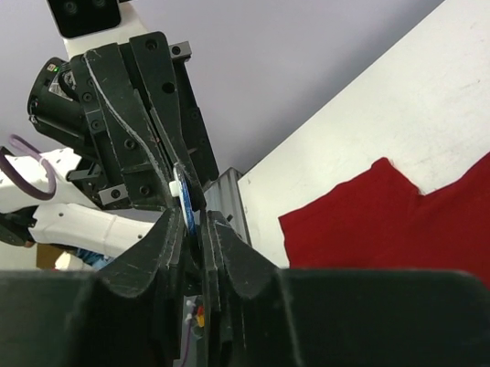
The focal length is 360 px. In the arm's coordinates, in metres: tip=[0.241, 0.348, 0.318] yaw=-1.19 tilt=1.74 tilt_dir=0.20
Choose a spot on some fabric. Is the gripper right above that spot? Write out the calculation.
Fabric: pixel (375, 221)
Going straight down, the gripper lands at: (188, 203)
Error right in the image ≈ -0.005 m, after correcting for the viewing angle (in raw pixels, the point is right of the landing spot)
Error up in the image ≈ 0.206 m, after correcting for the viewing angle (in raw pixels, the point is below the landing spot)
Image right, in the arm's axes = (cos(yaw), sin(yaw)) = (cos(-1.19), sin(-1.19)) = (0.372, -0.928)
Image up, in the arm's axes = (-sin(yaw), cos(yaw)) = (0.928, 0.372)
Move = error right × image right + error up × image up = -0.005 × (0.372, -0.928) + 0.206 × (0.928, 0.372) = (0.189, 0.081) m
Target = tip + move = (0.241, 0.348) + (0.189, 0.081) = (0.430, 0.429) m
Distance to move = √(0.189² + 0.081²) = 0.206 m
Lined up (within 0.02 m)? 0.206 ≥ 0.02, so no
